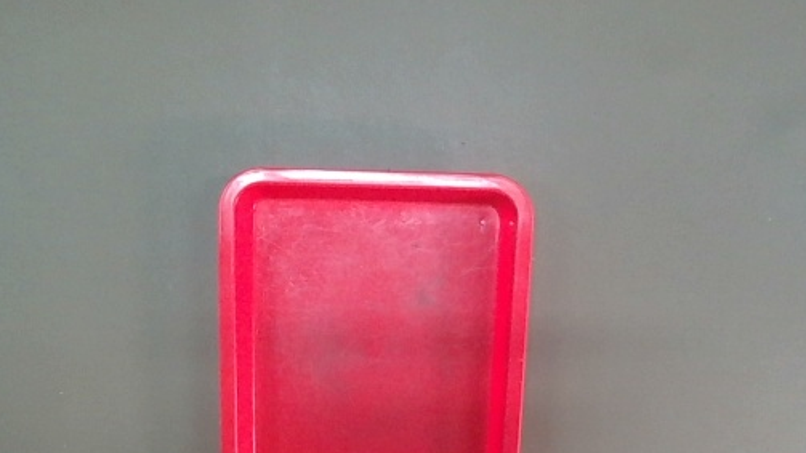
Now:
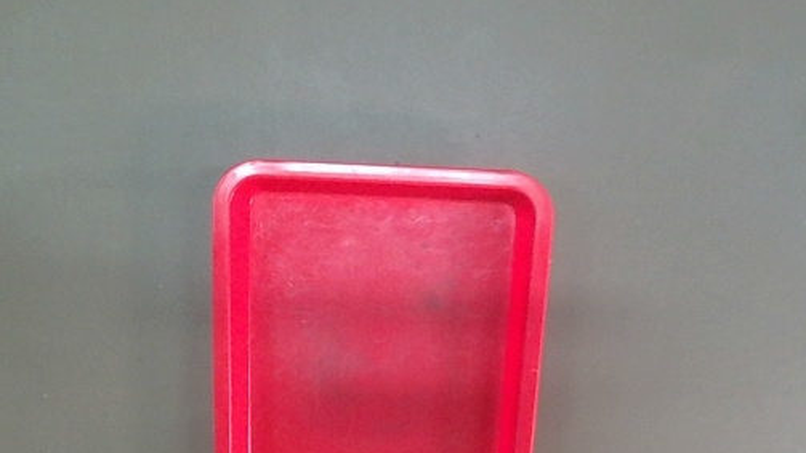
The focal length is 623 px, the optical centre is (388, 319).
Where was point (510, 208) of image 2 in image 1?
[494, 210]
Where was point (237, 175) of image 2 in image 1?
[241, 183]
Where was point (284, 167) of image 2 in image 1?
[284, 174]
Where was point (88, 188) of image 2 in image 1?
[103, 197]
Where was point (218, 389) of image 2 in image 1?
[224, 383]
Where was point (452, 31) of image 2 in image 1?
[438, 48]
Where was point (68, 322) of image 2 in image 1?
[83, 323]
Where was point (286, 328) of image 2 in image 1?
[287, 326]
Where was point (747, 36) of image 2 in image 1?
[709, 48]
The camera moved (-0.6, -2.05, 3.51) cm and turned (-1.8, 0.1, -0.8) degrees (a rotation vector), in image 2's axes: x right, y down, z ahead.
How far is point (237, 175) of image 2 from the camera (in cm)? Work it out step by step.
Same point in image 1: (241, 183)
Lens distortion: small
With the camera's turn undone = (241, 183) rotated by (1.8, -0.1, 0.8) degrees = (241, 160)
Disparity in y = 160 - 175 = -15 px
Pixels from centre = 160 - 319 = -159 px
Depth = (focal length · move down - pixels from centre · move ahead) / disparity = (623 · (-2.05) - (-159) · 3.51) / (-15) = (-1277.15 - (-558.09)) / (-15) = -719.06 / (-15) = 47.9 cm
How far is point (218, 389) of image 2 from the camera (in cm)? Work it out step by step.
Same point in image 1: (224, 383)
Lens distortion: small
With the camera's turn undone = (224, 383) rotated by (1.8, -0.1, 0.8) degrees = (223, 361)
Disparity in y = 361 - 389 = -28 px
Pixels from centre = 361 - 319 = 42 px
Depth = (focal length · move down - pixels from centre · move ahead) / disparity = (623 · (-2.05) - 42 · 3.51) / (-28) = (-1277.15 - 147.42) / (-28) = -1424.57 / (-28) = 50.9 cm
